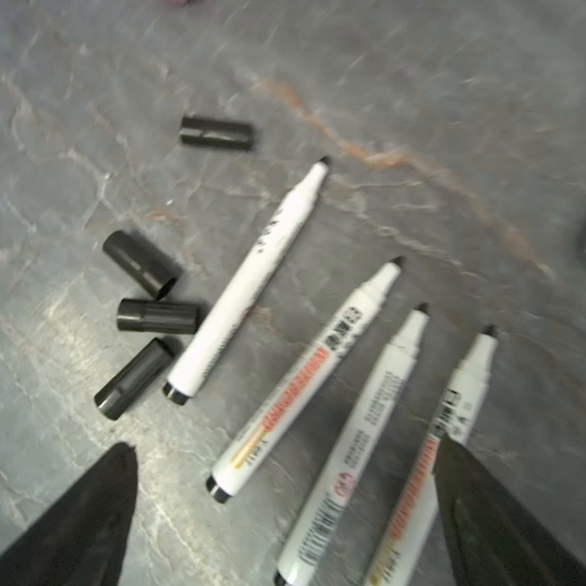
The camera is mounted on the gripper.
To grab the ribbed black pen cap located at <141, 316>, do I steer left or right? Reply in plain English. The ribbed black pen cap located at <141, 316> is positioned to the gripper's left.
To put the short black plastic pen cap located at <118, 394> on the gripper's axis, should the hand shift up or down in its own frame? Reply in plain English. In gripper coordinates, the vertical direction toward the short black plastic pen cap located at <118, 394> is down.
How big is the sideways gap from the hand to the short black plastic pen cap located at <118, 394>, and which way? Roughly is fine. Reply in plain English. In the left-right direction, the short black plastic pen cap located at <118, 394> is displaced from the claw by 7 cm to the left.
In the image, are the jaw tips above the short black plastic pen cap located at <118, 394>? No.
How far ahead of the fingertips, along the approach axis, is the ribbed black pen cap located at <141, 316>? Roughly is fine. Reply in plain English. Measured along the approach axis, the fingertips are short of the ribbed black pen cap located at <141, 316> by 7 cm.
